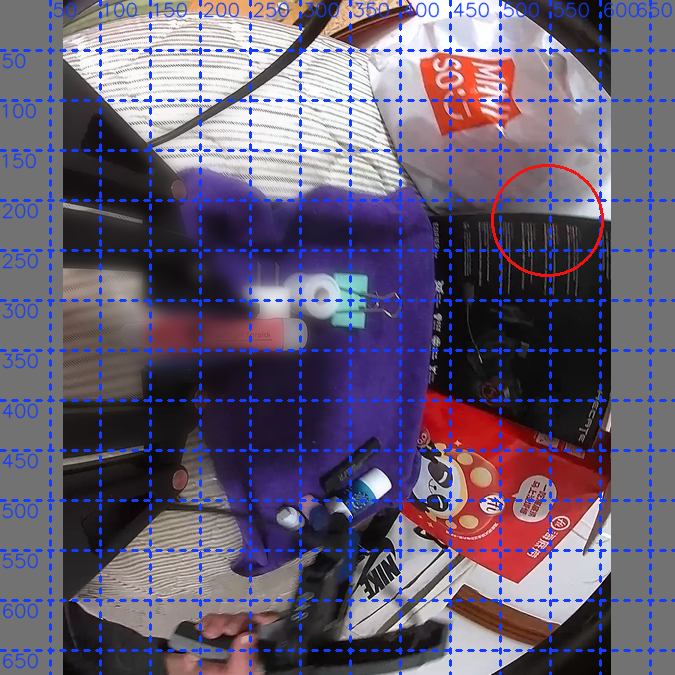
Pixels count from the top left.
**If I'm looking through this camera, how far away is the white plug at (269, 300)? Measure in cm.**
roughly 15.2cm

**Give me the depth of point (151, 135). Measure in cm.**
roughly 10.2cm

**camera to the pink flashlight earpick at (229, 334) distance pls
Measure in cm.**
roughly 10.9cm

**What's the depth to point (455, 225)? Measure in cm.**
roughly 24.0cm

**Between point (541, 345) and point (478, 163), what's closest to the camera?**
point (478, 163)

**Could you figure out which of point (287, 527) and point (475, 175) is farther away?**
point (287, 527)

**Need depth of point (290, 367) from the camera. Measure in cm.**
roughly 20.0cm

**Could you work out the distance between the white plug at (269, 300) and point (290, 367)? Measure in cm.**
roughly 6.6cm

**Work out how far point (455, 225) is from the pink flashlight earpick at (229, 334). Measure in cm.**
roughly 24.6cm

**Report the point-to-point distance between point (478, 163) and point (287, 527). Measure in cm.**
roughly 38.4cm

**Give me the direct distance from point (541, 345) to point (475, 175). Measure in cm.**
roughly 16.5cm

